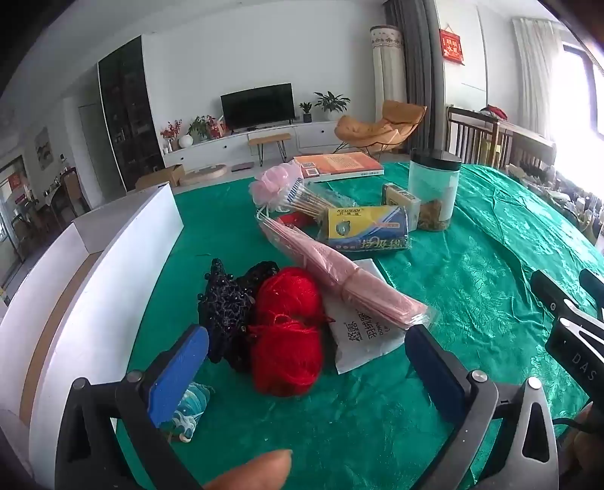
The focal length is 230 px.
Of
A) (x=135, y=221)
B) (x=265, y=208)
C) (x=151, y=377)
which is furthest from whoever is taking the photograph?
(x=265, y=208)

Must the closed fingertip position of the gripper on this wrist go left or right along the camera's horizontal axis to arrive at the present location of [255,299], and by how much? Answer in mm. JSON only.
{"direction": "left", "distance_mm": 44}

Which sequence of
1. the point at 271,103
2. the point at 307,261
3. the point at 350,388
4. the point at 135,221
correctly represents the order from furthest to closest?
1. the point at 271,103
2. the point at 135,221
3. the point at 307,261
4. the point at 350,388

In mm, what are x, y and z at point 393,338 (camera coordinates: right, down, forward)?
(83, 71, 196)

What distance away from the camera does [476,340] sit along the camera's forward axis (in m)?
0.184

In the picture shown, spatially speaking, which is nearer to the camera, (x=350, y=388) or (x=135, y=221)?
(x=350, y=388)

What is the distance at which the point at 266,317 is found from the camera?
0.178 m

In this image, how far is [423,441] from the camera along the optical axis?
125 mm

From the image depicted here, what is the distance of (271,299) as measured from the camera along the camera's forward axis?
19.2cm

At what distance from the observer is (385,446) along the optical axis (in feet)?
0.425

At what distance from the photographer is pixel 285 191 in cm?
35.7

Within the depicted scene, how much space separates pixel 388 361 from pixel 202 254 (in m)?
0.306

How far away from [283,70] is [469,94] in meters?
2.460

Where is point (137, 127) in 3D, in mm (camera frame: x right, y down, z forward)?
(-2605, -2091, 2499)

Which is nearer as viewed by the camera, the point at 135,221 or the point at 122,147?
the point at 135,221

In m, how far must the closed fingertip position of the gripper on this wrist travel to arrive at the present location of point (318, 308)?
0.076

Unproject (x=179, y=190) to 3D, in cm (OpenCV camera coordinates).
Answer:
(-159.7, -90.3, 257.9)

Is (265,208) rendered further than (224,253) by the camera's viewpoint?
Yes

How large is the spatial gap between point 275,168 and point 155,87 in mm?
3655

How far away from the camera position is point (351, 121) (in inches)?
83.54

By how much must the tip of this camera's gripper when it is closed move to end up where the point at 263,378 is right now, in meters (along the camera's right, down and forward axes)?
(-0.030, 0.052, 0.024)

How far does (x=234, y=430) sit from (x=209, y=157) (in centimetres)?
342.4

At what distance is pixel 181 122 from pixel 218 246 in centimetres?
347.0

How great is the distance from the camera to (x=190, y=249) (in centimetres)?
36.4

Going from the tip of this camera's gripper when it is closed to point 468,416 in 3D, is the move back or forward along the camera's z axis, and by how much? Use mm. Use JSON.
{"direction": "back", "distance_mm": 86}

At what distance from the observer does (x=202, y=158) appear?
2.884m

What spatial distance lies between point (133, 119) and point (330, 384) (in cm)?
419.7
